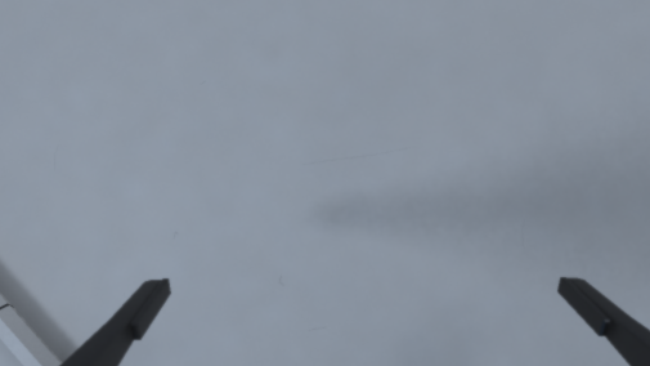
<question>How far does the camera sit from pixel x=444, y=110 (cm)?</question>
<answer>15.3cm</answer>
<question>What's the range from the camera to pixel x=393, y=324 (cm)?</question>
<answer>14.6cm</answer>
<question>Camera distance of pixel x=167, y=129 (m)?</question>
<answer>0.162m</answer>
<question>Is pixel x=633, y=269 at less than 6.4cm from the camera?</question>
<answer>no</answer>
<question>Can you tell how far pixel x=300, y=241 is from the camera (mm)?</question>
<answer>152mm</answer>
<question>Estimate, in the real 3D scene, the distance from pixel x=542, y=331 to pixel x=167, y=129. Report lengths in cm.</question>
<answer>16.0cm</answer>
